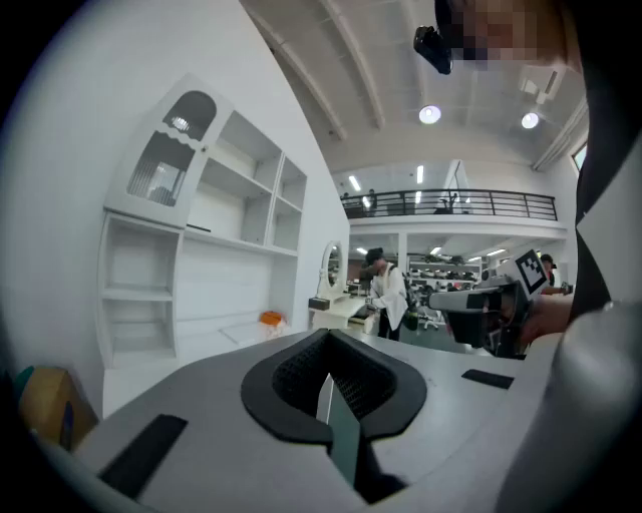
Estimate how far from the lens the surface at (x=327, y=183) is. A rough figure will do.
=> ~1.89 meters.
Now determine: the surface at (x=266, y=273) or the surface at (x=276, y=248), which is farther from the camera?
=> The surface at (x=266, y=273).
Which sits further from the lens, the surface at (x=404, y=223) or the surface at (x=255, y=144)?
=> The surface at (x=404, y=223).
